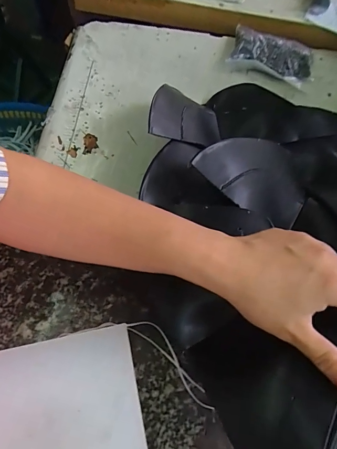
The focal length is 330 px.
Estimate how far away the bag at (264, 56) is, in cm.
51.2
